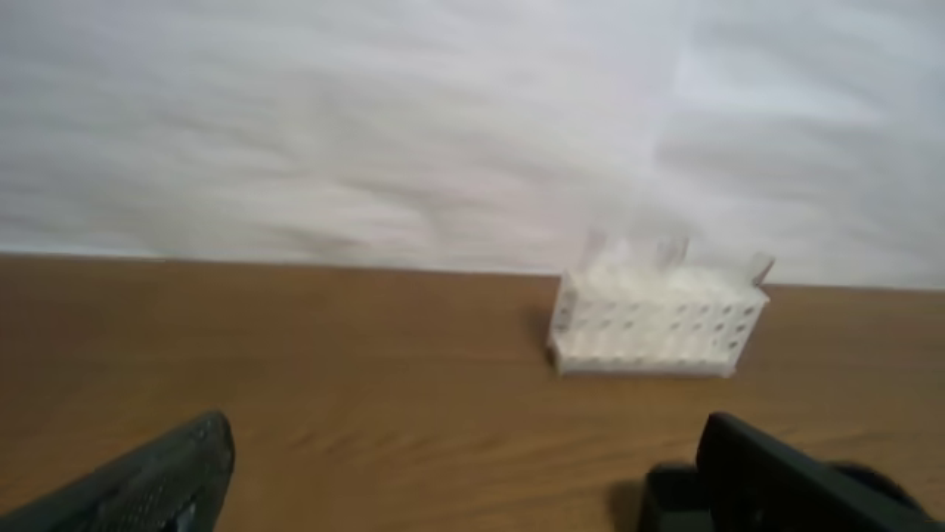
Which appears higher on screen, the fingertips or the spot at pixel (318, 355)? the spot at pixel (318, 355)
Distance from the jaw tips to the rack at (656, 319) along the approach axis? about 308 mm
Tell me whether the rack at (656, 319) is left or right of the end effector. right
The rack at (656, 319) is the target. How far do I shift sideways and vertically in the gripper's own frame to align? 170 mm to the right / 165 mm down
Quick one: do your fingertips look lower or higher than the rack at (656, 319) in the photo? lower
